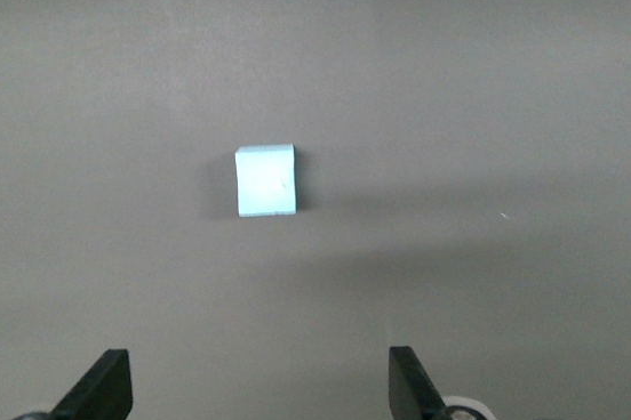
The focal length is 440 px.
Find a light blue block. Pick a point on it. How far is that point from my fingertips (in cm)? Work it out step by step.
Where the fingertips would meet: pixel (261, 376), depth ≈ 16.4 cm
Light blue block: pixel (266, 180), depth ≈ 44.3 cm
Forward = object depth − fingertip depth = 44.3 − 16.4 = 27.9 cm
Right of the fingertips ≈ -1.2 cm
Down from the fingertips ≈ -9.1 cm
Distance = √(forward² + right² + down²) = √(27.9² + (-1.2)² + (-9.1)²) = 29.4 cm
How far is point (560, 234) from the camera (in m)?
0.503
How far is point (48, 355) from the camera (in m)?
0.542
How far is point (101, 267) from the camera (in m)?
0.517
